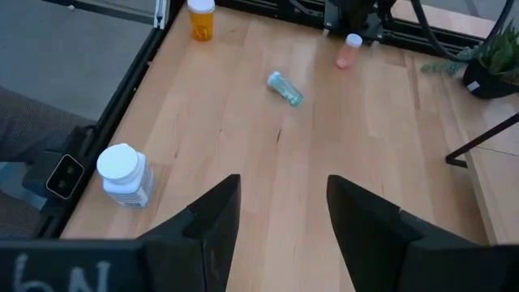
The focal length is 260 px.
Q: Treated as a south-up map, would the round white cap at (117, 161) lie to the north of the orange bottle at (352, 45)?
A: yes
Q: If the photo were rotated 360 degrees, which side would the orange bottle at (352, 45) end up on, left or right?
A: right
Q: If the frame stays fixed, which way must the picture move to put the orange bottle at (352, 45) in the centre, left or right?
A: left
